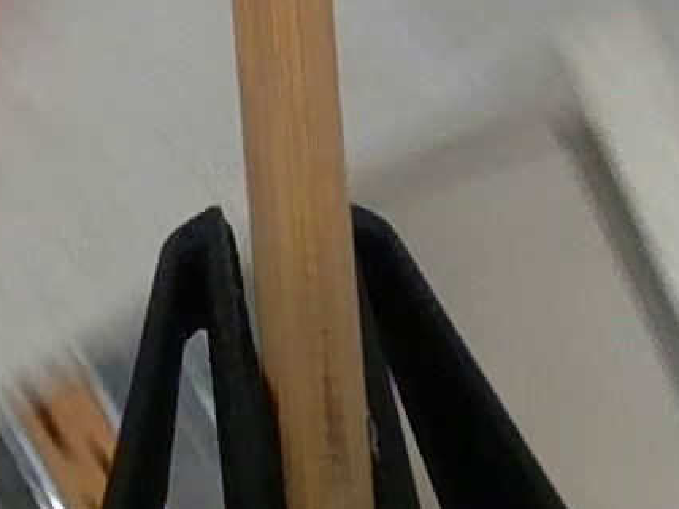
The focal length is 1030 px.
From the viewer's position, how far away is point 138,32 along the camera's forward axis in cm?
28.0

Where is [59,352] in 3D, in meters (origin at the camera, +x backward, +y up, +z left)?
(-0.247, -0.024, 0.069)

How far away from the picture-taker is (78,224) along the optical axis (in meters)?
0.259

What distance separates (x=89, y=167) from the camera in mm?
264

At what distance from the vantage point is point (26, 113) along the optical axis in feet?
0.840

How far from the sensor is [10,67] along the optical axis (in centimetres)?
25.6

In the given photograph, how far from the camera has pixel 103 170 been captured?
0.266 m

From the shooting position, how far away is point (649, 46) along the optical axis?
0.438m

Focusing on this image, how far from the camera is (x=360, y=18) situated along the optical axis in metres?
0.332

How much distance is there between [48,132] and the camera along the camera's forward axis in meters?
0.259
